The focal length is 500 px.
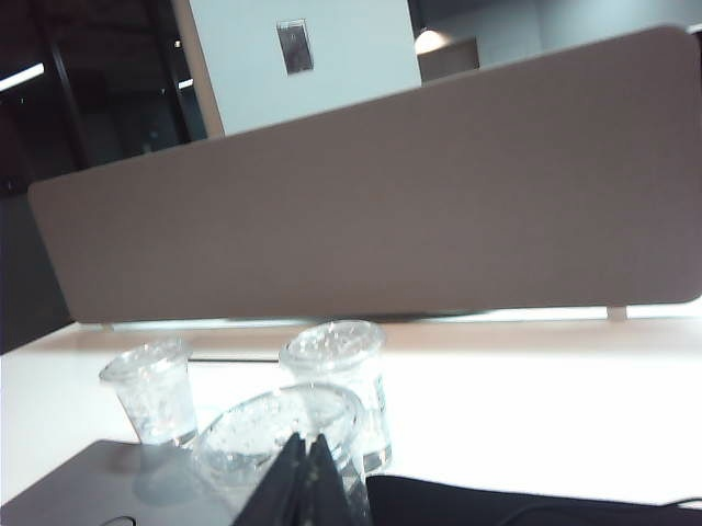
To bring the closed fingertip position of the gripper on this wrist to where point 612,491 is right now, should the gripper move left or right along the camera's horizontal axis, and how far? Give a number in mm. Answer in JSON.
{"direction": "right", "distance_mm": 200}

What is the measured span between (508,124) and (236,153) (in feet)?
1.382

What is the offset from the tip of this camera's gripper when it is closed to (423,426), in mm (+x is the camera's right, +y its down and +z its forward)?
(76, 130, 408)

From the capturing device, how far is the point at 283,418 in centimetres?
27.8

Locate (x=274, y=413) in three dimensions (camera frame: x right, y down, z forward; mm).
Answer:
(-47, 86, 282)

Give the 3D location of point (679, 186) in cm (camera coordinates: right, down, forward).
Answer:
(36.6, -8.5, 56.9)

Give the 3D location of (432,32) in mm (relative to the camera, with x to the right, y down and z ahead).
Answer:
(581, -1768, 3863)

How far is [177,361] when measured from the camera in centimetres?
54.5

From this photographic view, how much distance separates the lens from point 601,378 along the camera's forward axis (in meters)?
0.528

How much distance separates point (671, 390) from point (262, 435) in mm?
413

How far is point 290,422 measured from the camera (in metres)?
0.275

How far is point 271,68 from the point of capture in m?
2.150

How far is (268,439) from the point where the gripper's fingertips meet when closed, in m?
0.180

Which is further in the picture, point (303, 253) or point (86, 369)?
point (86, 369)

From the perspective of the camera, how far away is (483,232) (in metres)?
0.680

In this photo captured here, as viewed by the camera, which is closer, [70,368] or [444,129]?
[444,129]

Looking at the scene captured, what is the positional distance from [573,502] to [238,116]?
2058 millimetres

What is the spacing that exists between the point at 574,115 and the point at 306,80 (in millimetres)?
1808

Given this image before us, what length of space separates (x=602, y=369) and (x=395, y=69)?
2.081 meters

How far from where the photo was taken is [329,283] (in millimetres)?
815

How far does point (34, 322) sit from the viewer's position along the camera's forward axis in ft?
8.781

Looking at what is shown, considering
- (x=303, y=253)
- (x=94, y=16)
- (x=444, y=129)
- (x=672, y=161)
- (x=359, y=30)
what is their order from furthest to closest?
(x=94, y=16) → (x=359, y=30) → (x=303, y=253) → (x=444, y=129) → (x=672, y=161)

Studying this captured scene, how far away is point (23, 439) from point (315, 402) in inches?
22.95

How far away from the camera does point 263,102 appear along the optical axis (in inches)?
85.31

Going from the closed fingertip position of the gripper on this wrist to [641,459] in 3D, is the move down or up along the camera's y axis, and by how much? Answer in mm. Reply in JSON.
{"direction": "down", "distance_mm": 122}

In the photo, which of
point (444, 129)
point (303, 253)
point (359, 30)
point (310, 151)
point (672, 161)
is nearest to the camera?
point (672, 161)

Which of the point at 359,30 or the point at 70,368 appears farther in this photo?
the point at 359,30
